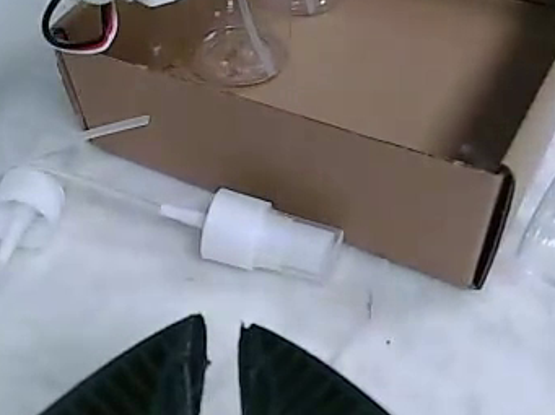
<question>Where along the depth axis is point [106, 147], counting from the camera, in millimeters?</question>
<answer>275 mm.</answer>
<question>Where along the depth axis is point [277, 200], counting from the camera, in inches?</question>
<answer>9.7 in.</answer>
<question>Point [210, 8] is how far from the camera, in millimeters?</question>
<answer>313 mm.</answer>
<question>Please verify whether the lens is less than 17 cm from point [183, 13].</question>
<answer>No.</answer>
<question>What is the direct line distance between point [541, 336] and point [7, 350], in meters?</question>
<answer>0.161 m.</answer>
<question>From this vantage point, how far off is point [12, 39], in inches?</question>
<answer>12.9 in.</answer>
